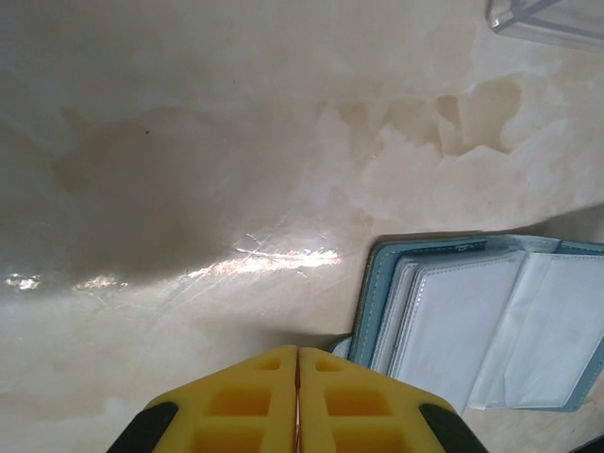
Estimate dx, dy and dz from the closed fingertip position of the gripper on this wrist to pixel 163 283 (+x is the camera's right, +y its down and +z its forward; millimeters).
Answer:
(-39, -19, 14)

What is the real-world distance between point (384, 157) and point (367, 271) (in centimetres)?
4.2

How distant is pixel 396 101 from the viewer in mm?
115

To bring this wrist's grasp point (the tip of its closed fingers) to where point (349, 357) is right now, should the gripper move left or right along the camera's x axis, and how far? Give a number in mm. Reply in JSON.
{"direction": "right", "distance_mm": 21}

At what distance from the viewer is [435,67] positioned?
0.12 metres

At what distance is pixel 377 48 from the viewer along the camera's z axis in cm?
10.5

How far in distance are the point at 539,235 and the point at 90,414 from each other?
199 millimetres

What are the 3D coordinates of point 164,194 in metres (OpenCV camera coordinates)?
(-0.034, -0.009, 0.097)

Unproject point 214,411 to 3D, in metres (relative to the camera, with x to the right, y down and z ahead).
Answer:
(-0.015, 0.034, 0.069)

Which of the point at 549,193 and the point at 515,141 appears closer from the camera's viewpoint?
the point at 515,141

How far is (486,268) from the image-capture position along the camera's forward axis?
151mm

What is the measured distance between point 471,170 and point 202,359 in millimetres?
119

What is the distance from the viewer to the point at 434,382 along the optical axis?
169 mm

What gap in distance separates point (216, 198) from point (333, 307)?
0.06m

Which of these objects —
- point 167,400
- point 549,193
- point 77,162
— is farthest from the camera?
point 549,193

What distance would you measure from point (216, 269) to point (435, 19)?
0.324 feet

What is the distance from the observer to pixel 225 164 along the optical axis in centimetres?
10.1

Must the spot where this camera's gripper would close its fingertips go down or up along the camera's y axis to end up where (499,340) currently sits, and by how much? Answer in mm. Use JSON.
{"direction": "down", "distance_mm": 20}

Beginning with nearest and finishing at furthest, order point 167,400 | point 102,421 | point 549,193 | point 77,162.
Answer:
1. point 167,400
2. point 77,162
3. point 102,421
4. point 549,193

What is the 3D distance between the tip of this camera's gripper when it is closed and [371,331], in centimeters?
6.0

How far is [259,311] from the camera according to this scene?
0.13 meters

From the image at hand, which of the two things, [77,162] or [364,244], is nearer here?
[77,162]

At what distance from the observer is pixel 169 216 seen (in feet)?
0.33

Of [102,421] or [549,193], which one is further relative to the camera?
[549,193]

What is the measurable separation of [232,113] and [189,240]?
37 millimetres

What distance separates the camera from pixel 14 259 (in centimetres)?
8.9

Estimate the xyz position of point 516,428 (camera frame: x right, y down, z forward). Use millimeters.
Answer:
(159, 143, 264)
